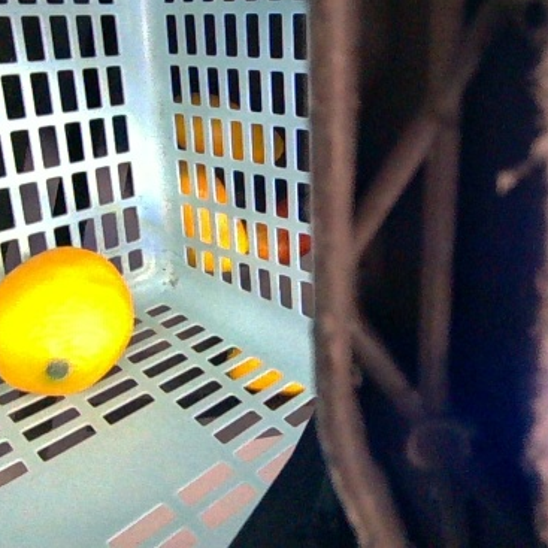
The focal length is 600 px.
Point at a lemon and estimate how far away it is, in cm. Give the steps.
Location: (58, 318)
Opposite edges: (20, 264), (98, 381)
Size in the image = sqrt((98 - 20)**2 + (381 - 264)**2) = 141 px
Physical size ~ 6.5 cm
Distance from the camera = focal length * physical size / size in the image = 600 * 6.5 / 141 = 27.7 cm
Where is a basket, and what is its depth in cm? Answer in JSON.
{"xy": [48, 55], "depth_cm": 29.1}
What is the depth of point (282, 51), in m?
0.276
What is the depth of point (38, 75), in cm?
29.1
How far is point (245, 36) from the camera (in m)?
0.284
